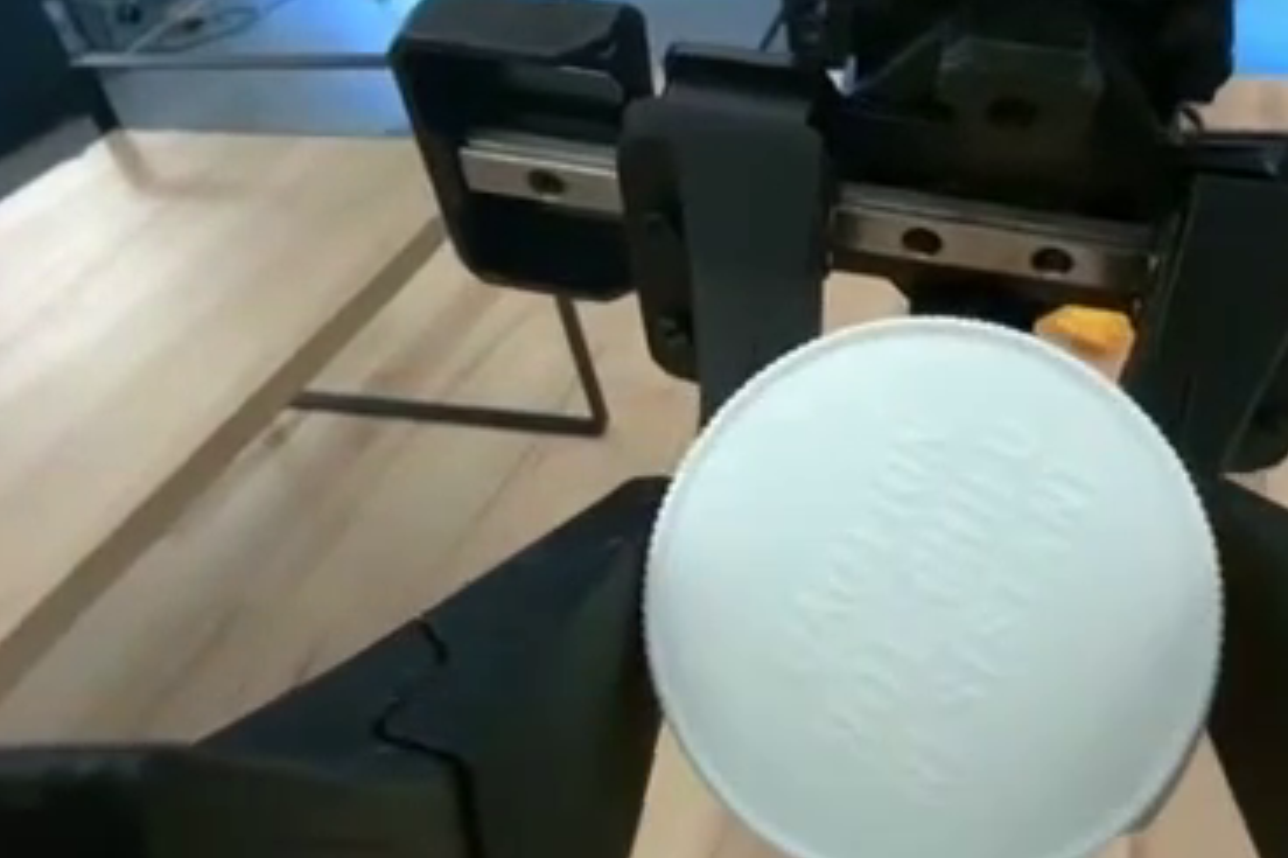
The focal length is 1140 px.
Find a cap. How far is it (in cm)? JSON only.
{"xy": [936, 607], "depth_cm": 8.5}
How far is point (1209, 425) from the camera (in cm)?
15.3
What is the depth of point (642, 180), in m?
0.162
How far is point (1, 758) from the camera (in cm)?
3.6
